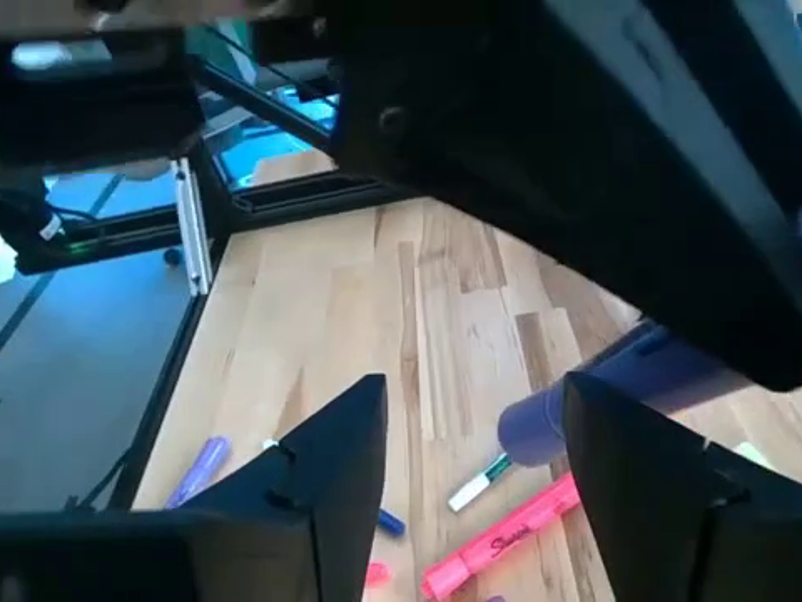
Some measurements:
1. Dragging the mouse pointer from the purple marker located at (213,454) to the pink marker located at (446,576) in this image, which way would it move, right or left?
right
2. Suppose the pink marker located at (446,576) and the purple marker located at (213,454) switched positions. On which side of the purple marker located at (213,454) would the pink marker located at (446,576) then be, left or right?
left
